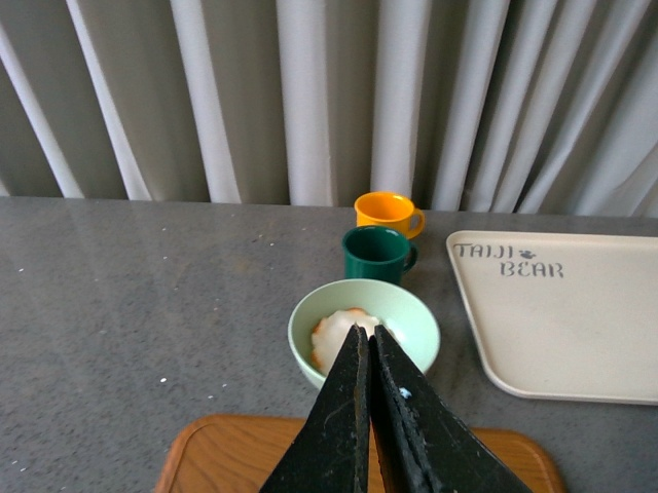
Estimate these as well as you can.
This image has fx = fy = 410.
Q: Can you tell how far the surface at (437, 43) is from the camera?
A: 20.5 in.
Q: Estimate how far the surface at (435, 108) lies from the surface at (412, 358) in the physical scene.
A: 14.7 in.
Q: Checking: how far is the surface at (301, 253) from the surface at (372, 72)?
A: 10.3 in.
